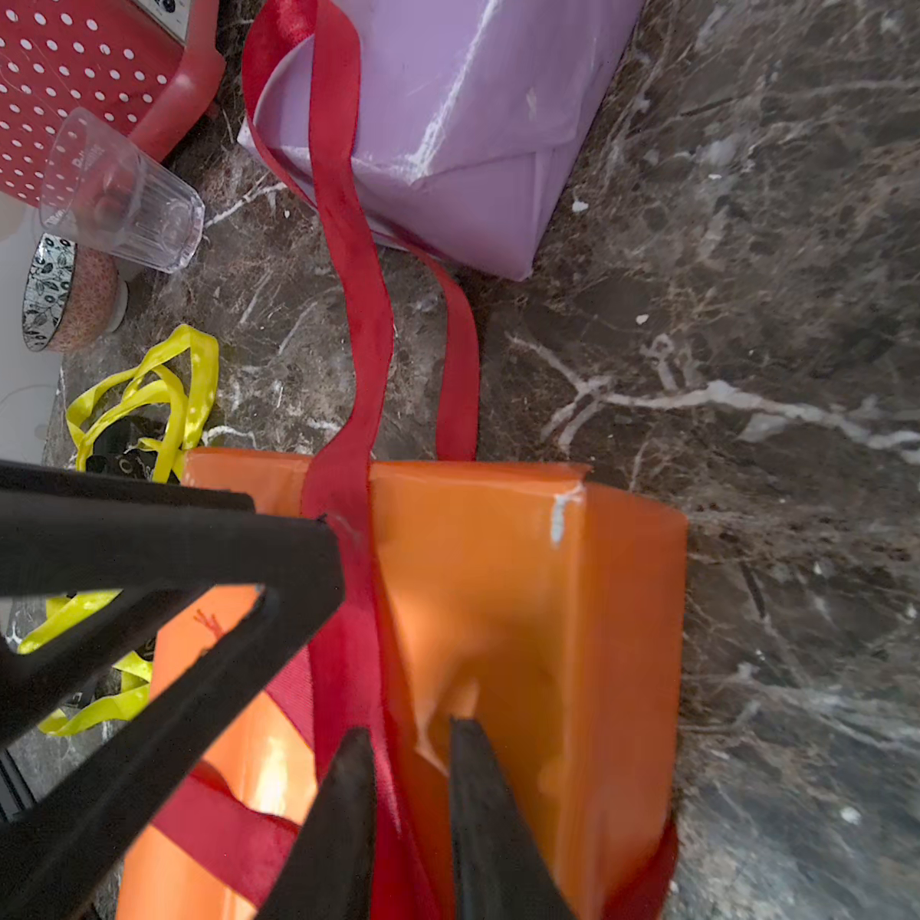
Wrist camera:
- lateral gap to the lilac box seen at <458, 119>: Right: 1.4 cm
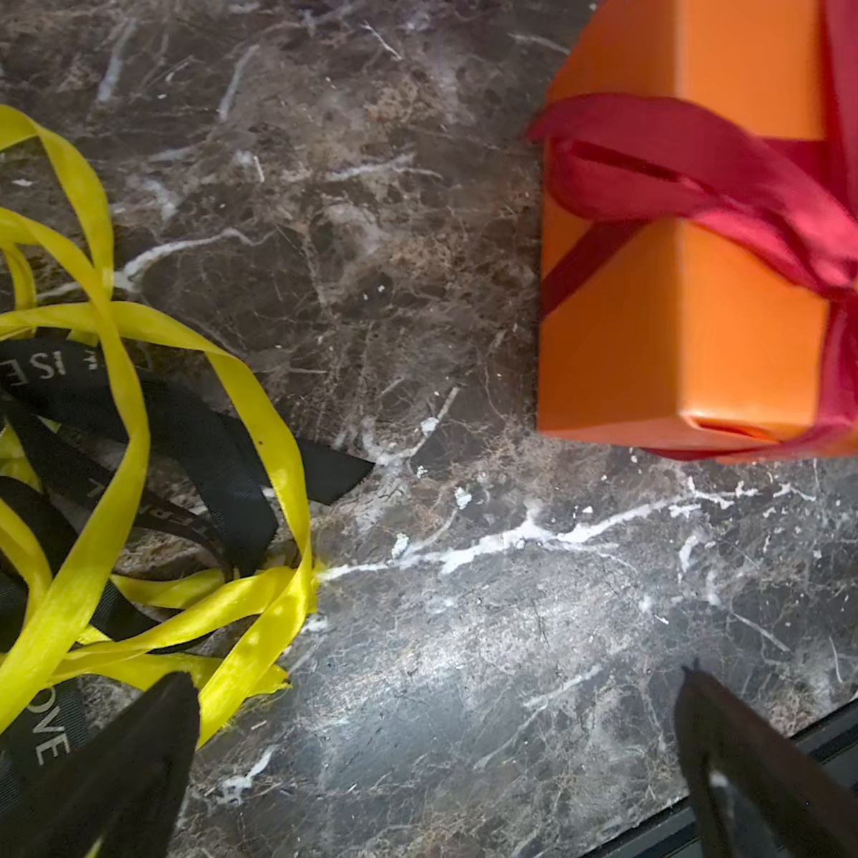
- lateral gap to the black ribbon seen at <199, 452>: Left: 10.9 cm
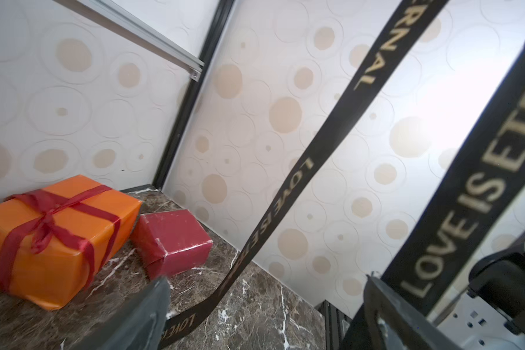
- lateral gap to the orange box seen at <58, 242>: Left: 30.5 cm
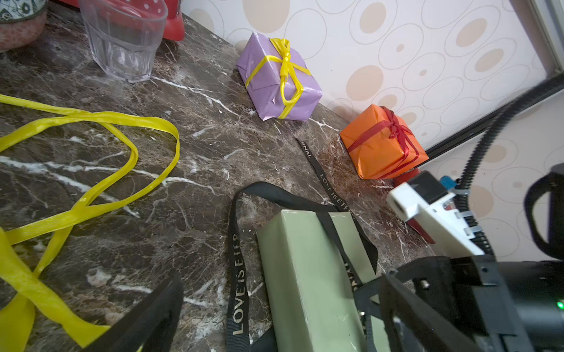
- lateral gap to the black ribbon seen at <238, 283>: Left: 4.6 cm
